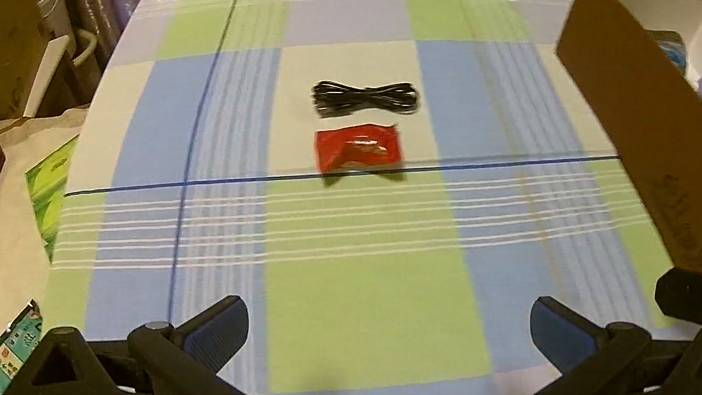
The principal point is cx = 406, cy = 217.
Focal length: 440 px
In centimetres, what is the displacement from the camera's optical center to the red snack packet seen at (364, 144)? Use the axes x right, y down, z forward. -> (-2.0, -3.9, 33.1)
